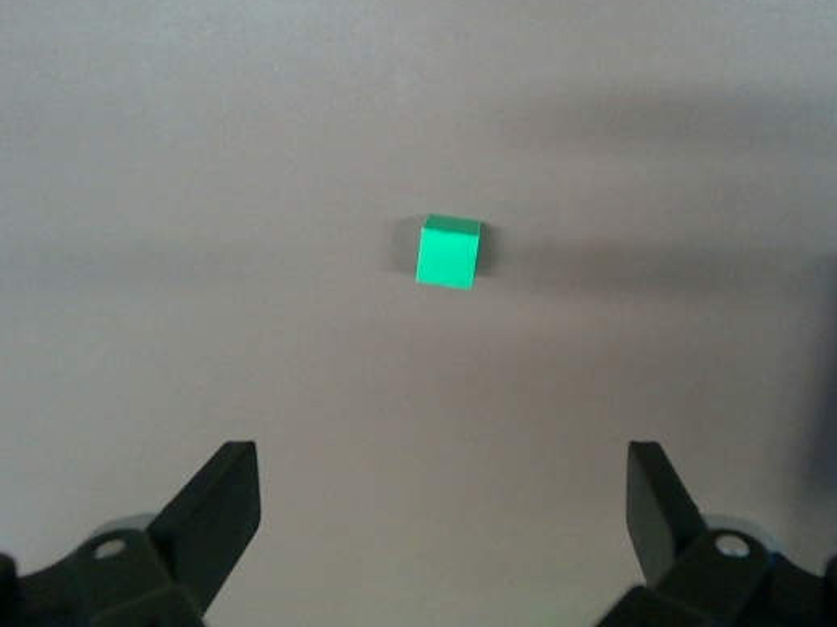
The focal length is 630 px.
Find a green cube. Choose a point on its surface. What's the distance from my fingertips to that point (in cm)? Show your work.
Where the fingertips would meet: at (443, 482), depth ≈ 16.4 cm
Green cube: at (448, 254), depth ≈ 38.0 cm
Ahead = object depth − fingertip depth = 38.0 − 16.4 = 21.6 cm
Right of the fingertips ≈ -1.1 cm
Down from the fingertips ≈ -5.7 cm
Straight-line distance = √(ahead² + right² + down²) = √(21.6² + (-1.1)² + (-5.7)²) = 22.4 cm
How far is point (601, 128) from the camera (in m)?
0.385
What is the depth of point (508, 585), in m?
0.499
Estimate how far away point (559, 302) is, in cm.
42.2
